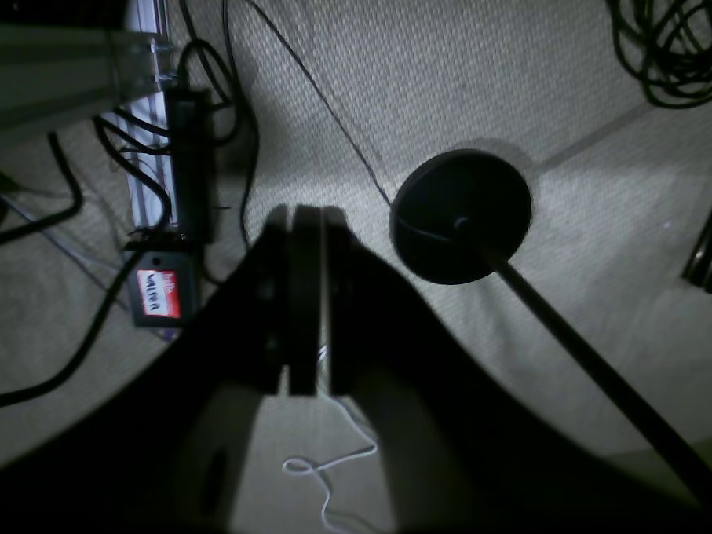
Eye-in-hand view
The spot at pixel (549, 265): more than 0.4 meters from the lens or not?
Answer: yes
